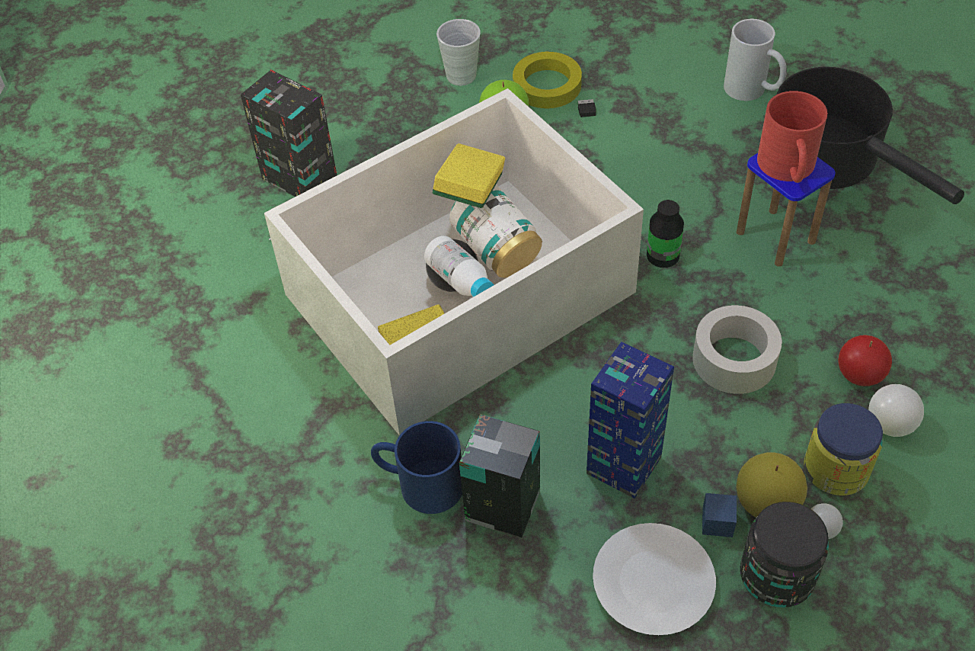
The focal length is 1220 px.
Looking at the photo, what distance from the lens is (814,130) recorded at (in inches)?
62.15

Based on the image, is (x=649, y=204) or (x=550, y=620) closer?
(x=550, y=620)

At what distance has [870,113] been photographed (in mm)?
1867

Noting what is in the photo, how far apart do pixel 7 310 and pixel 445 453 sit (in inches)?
27.23

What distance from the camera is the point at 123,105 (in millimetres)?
2005

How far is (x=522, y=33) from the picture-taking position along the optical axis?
2081 millimetres

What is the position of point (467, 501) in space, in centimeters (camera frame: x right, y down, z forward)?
(-2.4, 21.2, 146.4)

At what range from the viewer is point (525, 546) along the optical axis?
1481mm

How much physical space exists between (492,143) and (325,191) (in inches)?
11.12

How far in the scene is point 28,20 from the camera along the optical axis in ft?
7.069

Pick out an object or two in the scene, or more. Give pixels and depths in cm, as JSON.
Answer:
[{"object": "bottle", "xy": [456, 267], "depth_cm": 159.1}]

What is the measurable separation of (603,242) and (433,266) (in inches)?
9.14

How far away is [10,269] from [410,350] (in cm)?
69.7

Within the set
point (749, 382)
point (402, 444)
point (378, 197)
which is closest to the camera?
point (402, 444)

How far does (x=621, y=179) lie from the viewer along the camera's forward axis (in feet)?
6.098

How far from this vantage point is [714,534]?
4.850 ft

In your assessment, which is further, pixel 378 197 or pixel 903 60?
pixel 903 60

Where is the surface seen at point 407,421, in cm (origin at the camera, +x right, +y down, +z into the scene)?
(-10.3, 12.4, 157.4)
